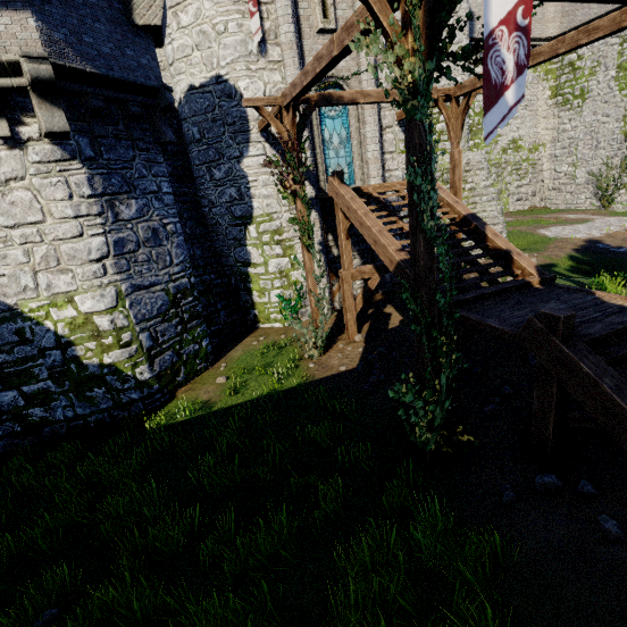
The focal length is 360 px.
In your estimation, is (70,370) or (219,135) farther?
(219,135)

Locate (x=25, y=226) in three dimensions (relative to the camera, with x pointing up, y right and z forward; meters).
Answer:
(1.98, -6.58, 8.59)

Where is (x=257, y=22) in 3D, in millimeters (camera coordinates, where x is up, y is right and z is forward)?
(9679, -1848, 12341)

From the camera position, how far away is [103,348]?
978 cm

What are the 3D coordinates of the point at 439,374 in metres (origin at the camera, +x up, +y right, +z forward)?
(-1.08, 2.23, 6.36)

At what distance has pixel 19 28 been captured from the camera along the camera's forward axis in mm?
7441

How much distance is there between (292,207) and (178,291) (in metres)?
5.75

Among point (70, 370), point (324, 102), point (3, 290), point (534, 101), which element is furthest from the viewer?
point (534, 101)

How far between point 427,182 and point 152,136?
8833 millimetres

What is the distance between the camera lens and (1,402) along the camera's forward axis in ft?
30.6

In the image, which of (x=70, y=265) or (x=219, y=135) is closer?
(x=70, y=265)

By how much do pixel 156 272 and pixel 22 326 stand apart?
11.1 feet

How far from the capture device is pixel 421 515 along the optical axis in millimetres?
5066

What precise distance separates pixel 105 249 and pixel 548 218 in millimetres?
28675

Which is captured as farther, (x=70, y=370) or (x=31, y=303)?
(x=70, y=370)

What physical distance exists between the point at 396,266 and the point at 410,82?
181 inches

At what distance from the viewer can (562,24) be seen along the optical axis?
2805cm

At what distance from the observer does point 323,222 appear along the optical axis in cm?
1485

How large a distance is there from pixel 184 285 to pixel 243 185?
16.1ft

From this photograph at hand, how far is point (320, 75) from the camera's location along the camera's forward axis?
25.6 feet

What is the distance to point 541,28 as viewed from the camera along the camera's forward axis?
28.6m

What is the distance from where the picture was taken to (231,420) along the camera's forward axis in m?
8.91

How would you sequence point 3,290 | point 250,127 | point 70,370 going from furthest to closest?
point 250,127, point 70,370, point 3,290
